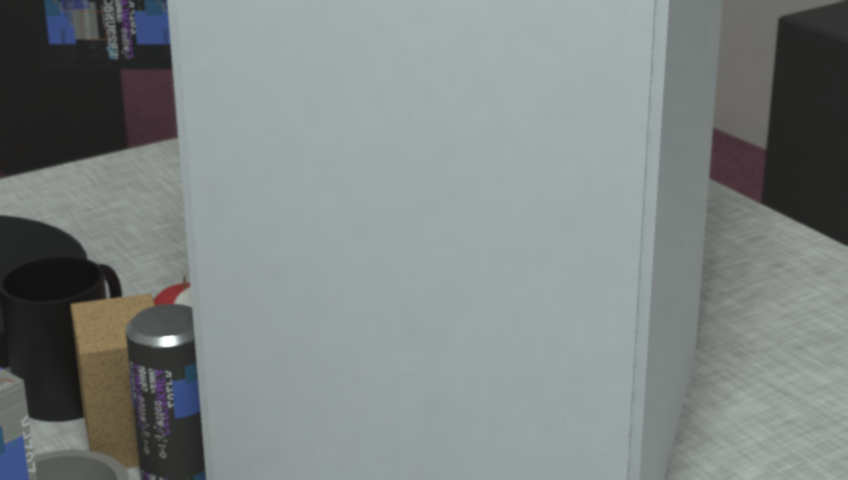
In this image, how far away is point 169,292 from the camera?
4.008ft

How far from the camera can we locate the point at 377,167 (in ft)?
2.921

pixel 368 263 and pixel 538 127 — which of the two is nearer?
pixel 538 127

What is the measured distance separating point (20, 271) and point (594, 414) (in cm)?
47.9

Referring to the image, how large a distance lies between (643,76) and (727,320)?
51.2 centimetres

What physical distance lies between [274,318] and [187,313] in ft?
0.335

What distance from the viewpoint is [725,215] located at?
1.476 m

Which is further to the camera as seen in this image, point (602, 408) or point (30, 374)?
point (30, 374)

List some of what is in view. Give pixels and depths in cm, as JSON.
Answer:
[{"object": "mug", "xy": [50, 328], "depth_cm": 113.1}]

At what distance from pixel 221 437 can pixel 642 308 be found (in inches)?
11.40

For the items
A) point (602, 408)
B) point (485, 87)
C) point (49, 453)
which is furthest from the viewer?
point (49, 453)

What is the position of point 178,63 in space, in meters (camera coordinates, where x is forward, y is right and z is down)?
(0.901, -0.139, -0.100)

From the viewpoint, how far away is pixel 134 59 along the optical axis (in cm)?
152.3

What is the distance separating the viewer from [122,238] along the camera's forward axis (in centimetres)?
144.2

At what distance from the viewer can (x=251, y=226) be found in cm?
93.0

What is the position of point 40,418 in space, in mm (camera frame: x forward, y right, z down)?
(1165, -282, 131)

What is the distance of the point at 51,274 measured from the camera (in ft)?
3.910

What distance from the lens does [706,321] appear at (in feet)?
4.246
